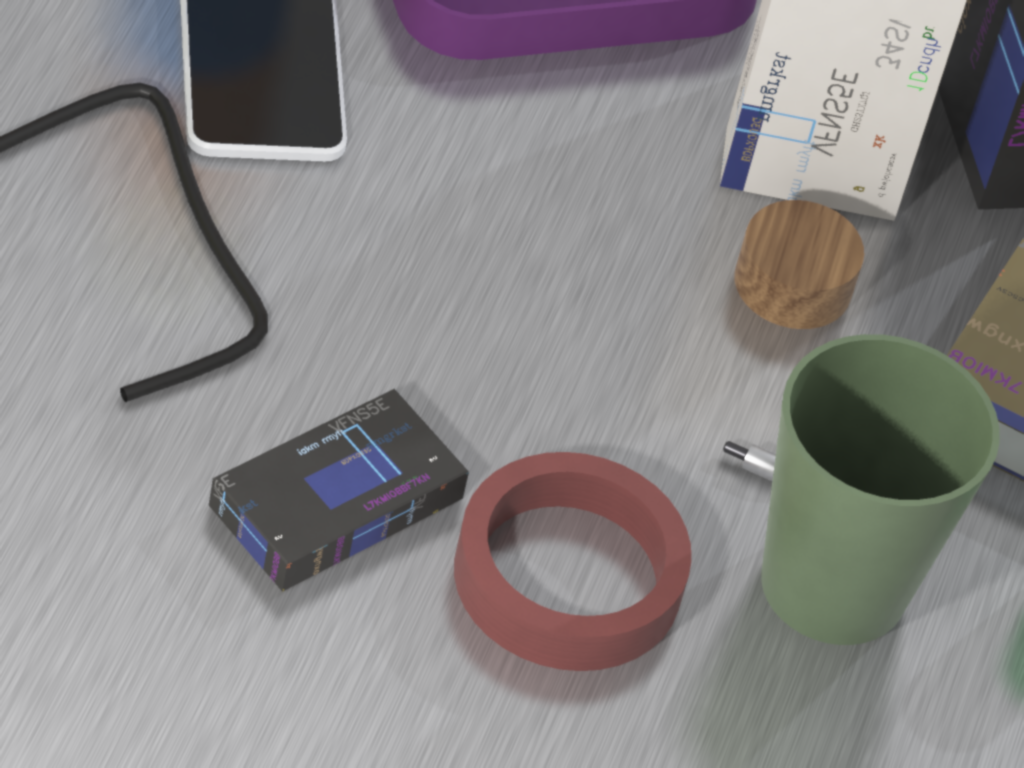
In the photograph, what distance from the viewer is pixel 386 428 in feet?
5.973

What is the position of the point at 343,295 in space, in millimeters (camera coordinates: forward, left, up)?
(1892, 74, 39)

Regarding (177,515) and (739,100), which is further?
(739,100)

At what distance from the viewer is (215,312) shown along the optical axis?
6.149ft

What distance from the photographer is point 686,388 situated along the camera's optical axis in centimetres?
188.7

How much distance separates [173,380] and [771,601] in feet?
0.896

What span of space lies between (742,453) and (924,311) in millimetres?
134

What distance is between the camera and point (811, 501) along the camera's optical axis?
1.737m

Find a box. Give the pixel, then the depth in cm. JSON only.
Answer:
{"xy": [338, 489], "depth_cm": 179.5}

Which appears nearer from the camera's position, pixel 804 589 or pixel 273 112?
pixel 804 589

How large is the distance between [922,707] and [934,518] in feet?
0.338

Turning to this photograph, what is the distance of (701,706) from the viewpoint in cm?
177.6

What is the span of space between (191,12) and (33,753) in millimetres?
419

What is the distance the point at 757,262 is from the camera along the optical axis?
1.906 meters

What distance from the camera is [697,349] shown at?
190.3 cm

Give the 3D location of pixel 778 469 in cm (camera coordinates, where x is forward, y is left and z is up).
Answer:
(175.8, -10.9, -3.5)

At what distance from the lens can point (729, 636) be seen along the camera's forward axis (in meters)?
1.802
